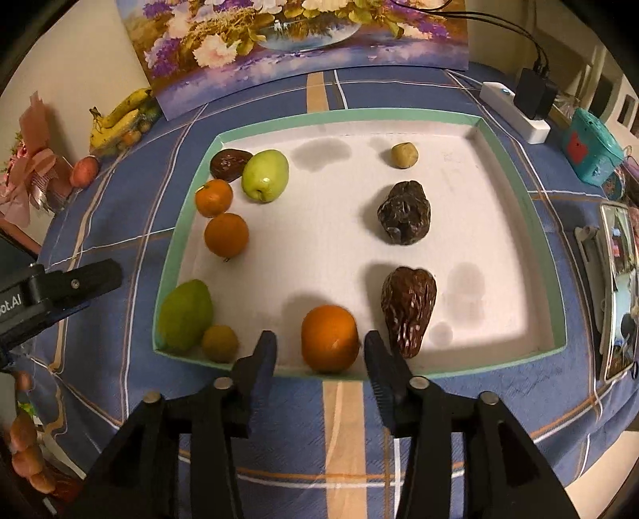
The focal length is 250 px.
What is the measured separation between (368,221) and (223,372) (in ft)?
0.514

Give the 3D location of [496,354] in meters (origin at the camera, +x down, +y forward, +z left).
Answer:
(0.055, 0.129, -0.122)

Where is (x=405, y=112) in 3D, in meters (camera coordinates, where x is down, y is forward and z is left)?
(-0.161, 0.195, -0.086)

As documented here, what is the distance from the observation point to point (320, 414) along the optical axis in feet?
0.456

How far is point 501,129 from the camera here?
20.2 centimetres

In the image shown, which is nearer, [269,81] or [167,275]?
[167,275]

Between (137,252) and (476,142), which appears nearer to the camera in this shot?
(476,142)

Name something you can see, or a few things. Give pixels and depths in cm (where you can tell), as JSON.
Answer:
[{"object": "orange", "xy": [329, 339], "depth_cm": 10.8}, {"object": "wrinkly brown date", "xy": [407, 309], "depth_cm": 12.8}, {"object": "flower painting", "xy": [303, 36]}, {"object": "dark fruit", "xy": [229, 162], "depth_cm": 20.5}, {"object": "small tan ball", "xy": [404, 155], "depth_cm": 18.0}, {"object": "little brown fruit", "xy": [219, 342], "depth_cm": 14.8}]

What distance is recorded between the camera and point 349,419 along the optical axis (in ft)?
0.441

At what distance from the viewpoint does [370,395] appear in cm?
13.9

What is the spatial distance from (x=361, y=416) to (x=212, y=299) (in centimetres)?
14.0

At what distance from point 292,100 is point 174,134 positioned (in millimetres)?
212

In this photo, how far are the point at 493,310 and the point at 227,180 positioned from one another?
256 mm

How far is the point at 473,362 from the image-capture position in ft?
0.432

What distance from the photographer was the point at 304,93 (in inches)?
10.76

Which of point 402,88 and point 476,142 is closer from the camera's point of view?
point 476,142

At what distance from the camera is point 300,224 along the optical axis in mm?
192

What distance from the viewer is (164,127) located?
0.343 m
